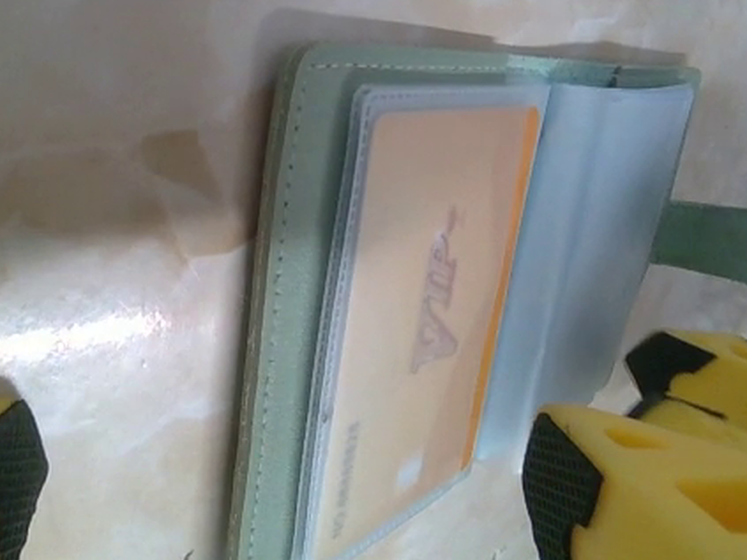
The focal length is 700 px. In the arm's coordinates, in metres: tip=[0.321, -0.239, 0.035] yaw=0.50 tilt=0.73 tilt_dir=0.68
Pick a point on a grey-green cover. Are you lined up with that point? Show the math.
Grey-green cover: at (274, 334)
Going straight down, the gripper lands at: (183, 363)
Gap right in the image ≈ 0.013 m
Gap up in the image ≈ 0.002 m
Image right, in the arm's axes = (cos(yaw), sin(yaw)) = (cos(0.50), sin(0.50)) = (0.878, 0.479)
Image up, in the arm's axes = (-sin(yaw), cos(yaw)) = (-0.479, 0.878)
Move = gap right * image right + gap up * image up = 0.013 * (0.878, 0.479) + 0.002 * (-0.479, 0.878) = (0.010, 0.008) m
Target = tip + move = (0.321, -0.239) + (0.010, 0.008) = (0.331, -0.231) m
Distance to move = sqrt(0.010^2 + 0.008^2) = 0.013 m
Lined up (within 0.02 m)? 0.013 < 0.02, so yes
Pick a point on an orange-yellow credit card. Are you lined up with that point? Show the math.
Orange-yellow credit card: at (433, 317)
Going straight down, the gripper lands at: (183, 363)
Gap right in the image ≈ 0.051 m
Gap up in the image ≈ -0.006 m (measured in the arm's xy plane; from this camera angle, the point appears above the landing spot)
Image right, in the arm's axes = (cos(yaw), sin(yaw)) = (cos(0.50), sin(0.50)) = (0.878, 0.479)
Image up, in the arm's axes = (-sin(yaw), cos(yaw)) = (-0.479, 0.878)
Move = gap right * image right + gap up * image up = 0.051 * (0.878, 0.479) + (-0.006) * (-0.479, 0.878) = (0.048, 0.019) m
Target = tip + move = (0.321, -0.239) + (0.048, 0.019) = (0.369, -0.220) m
Distance to move = sqrt(0.048^2 + 0.019^2) = 0.052 m
Lined up (within 0.02 m)? 0.052 >= 0.02, so no
